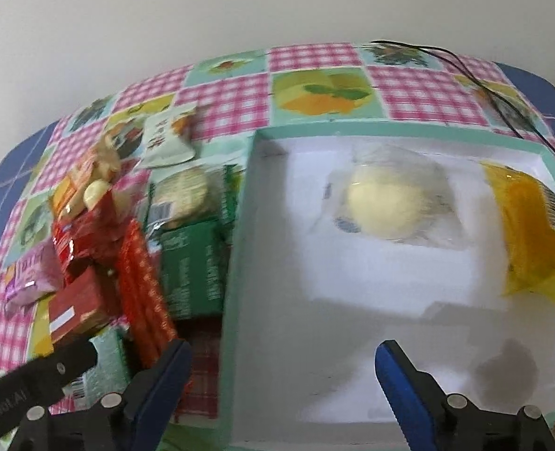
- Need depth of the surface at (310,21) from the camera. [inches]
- 14.3 in
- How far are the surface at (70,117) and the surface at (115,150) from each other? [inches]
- 9.8 in
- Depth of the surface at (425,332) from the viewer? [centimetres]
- 15.2 cm
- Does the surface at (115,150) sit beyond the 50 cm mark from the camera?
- no
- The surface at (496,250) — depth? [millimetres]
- 172 mm
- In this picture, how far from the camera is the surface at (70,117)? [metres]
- 0.418 m
